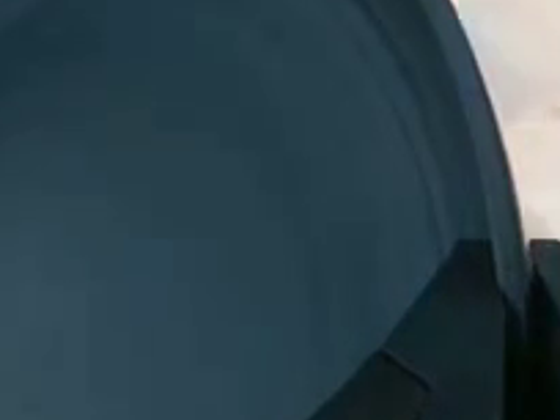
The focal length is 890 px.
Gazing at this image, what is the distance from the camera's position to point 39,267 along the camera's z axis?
0.162 metres

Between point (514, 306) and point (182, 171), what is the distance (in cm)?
7.3

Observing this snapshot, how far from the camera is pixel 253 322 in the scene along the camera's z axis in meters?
0.138

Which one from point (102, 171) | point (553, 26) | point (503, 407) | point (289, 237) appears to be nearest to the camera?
point (503, 407)

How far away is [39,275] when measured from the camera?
0.530 feet

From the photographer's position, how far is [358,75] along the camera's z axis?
127 millimetres

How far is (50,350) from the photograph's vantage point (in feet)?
0.520

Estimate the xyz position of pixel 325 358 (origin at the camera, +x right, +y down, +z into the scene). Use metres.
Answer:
(0.007, 0.021, 0.129)

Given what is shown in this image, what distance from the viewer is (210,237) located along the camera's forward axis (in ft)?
0.470

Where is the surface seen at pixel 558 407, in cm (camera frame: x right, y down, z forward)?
(2.6, 1.8, 8.1)

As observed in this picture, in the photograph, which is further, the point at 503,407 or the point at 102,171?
the point at 102,171

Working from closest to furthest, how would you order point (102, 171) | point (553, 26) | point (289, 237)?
1. point (289, 237)
2. point (102, 171)
3. point (553, 26)

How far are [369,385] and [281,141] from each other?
72mm

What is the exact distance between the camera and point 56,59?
0.535ft

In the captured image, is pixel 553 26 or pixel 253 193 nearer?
pixel 253 193

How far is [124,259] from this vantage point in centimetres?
15.2

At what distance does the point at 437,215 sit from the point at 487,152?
0.86 inches

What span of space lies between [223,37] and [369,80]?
1.12 inches

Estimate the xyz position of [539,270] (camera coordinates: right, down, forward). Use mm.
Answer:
(28, 6, 92)

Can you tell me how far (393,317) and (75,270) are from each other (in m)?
0.061

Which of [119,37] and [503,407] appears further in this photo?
[119,37]

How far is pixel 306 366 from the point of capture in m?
0.131

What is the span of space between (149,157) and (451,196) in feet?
0.188
